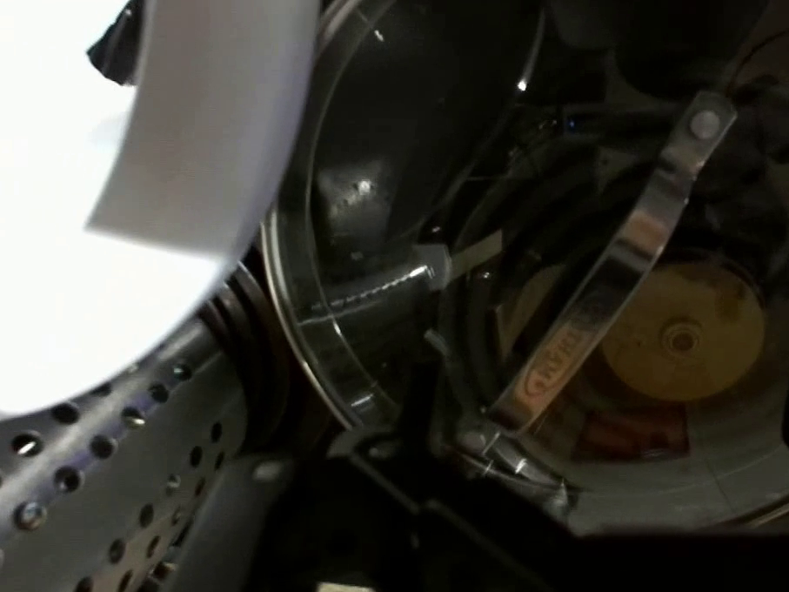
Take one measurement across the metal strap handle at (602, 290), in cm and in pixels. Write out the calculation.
Real size: about 10.6 cm
Opposite edges: (511, 429), (728, 99)
Size in the image = sqrt((728 - 511)^2 + (429 - 99)^2) = 395 px
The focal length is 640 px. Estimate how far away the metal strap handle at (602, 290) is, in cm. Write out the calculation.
Distance from the camera = focal length * real size / size in the image = 640 * 10.6 / 395 = 17.2 cm
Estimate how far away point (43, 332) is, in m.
0.139
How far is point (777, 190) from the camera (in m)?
0.211
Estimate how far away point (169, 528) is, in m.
0.231
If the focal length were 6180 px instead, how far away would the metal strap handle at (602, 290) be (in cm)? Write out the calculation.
Distance from the camera = focal length * real size / size in the image = 6180 * 10.6 / 395 = 165.8 cm
